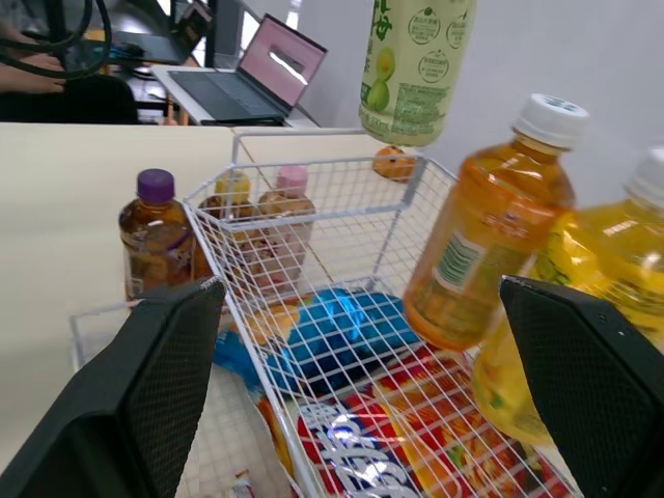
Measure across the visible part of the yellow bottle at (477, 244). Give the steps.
Physical size ≈ 15.3 cm
Endpoints: (418, 332), (573, 104)
Apparent size = sqrt((573 - 418)^2 + (332 - 104)^2) = 276 px
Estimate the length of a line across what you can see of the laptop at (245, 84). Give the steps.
Physical size ≈ 33.9 cm
Endpoints: (205, 108), (316, 43)
Apparent size = sqrt((316 - 205)^2 + (108 - 43)^2) = 129 px
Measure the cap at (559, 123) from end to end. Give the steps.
Physical size ≈ 2.8 cm
Endpoints: (523, 108), (581, 133)
Apparent size = sqrt((581 - 523)^2 + (133 - 108)^2) = 63 px
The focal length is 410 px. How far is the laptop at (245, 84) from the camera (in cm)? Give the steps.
Depth = focal length * physical size / apparent size = 410 * 33.9 / 129 = 107.7 cm
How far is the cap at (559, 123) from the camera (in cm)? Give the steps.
Depth = focal length * physical size / apparent size = 410 * 2.8 / 63 = 18.2 cm
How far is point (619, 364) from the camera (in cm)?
6.4
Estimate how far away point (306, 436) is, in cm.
26.9
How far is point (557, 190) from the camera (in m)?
0.196
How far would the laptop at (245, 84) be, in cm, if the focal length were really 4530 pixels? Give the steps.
Depth = focal length * physical size / apparent size = 4530 * 33.9 / 129 = 1190.4 cm
